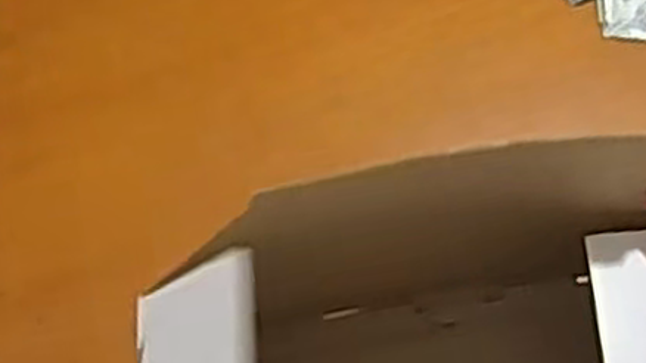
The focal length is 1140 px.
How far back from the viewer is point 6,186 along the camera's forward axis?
2.158ft

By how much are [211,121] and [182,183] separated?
0.041m

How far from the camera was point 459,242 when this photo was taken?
0.511m

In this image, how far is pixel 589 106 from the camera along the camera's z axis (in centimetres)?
63.3

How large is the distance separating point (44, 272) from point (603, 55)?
1.089 feet

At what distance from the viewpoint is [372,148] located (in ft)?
2.172

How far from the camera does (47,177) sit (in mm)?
663

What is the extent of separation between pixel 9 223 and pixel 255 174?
5.23 inches

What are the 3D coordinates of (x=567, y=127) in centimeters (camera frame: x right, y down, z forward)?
(13.7, -3.0, 63.1)

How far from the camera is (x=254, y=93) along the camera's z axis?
0.680m

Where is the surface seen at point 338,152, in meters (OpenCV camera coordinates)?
(0.009, -0.017, 0.663)

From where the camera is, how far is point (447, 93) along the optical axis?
0.659 metres

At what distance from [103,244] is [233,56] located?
0.133 meters

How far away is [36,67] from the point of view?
68.5cm

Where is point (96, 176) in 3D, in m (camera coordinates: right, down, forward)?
(-0.124, -0.003, 0.665)

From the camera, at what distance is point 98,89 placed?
0.682 metres

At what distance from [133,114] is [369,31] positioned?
0.471 feet

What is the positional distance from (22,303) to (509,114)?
28.1 cm
